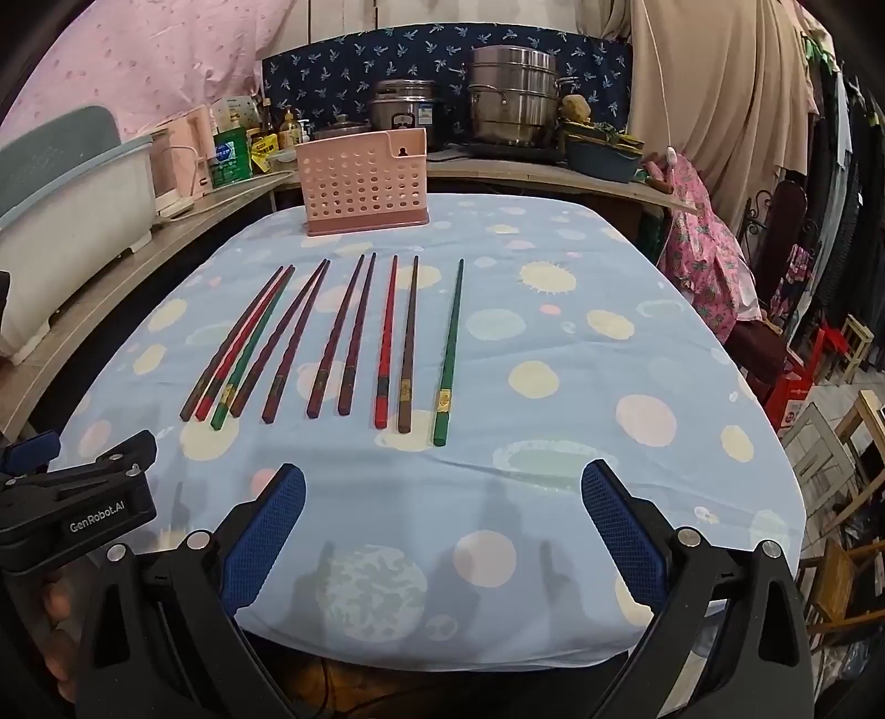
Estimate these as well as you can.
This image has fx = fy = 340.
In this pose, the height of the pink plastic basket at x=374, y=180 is 13.1 centimetres.
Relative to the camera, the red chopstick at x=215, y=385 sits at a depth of 22.9 centimetres.
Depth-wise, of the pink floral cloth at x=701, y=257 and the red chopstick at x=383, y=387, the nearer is the red chopstick.
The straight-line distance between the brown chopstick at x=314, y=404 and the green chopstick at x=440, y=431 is 8.5 centimetres.
